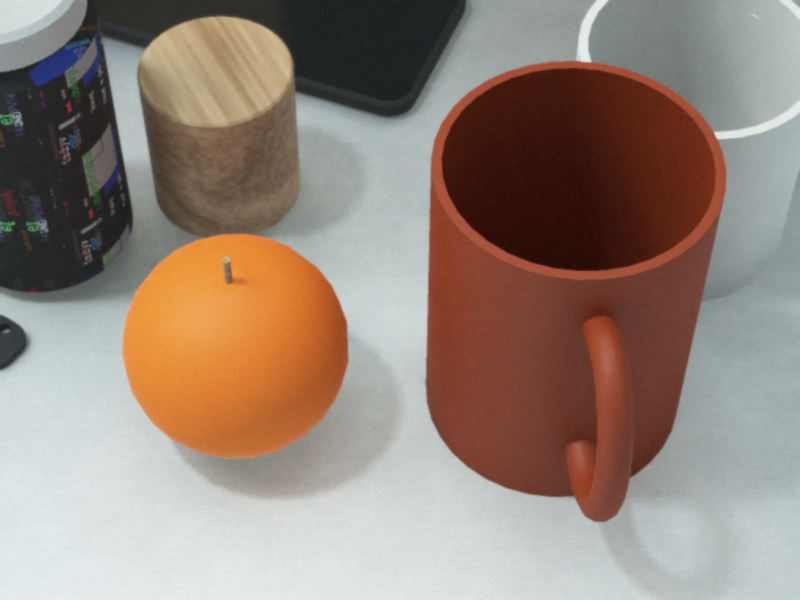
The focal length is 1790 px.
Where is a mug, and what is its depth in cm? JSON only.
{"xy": [541, 328], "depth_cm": 50.1}
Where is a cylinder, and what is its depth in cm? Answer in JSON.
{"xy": [221, 126], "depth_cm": 58.8}
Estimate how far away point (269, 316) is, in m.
0.534
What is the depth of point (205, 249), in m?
0.550
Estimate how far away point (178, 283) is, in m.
0.541
